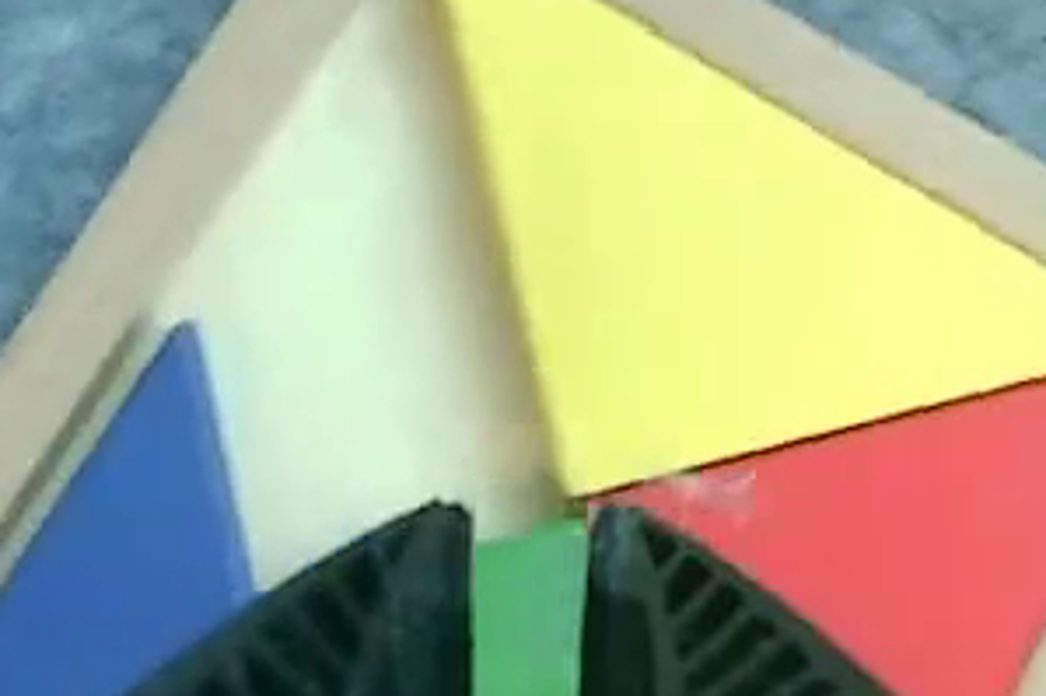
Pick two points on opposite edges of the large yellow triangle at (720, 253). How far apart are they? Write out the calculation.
Actual size ≈ 5.0 cm
Endpoints: (580, 492), (799, 121)
Apparent size = √((799 - 580)² + (492 - 121)²) = 431 px
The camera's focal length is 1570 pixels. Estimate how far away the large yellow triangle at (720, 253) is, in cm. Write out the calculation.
Depth = focal length × actual size / apparent size = 1570 × 5.0 / 431 = 18.2 cm
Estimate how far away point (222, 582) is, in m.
0.172
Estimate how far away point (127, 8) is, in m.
0.190
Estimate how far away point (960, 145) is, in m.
0.186
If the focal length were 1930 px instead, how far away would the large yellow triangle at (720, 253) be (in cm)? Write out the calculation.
Depth = focal length × actual size / apparent size = 1930 × 5.0 / 431 = 22.4 cm
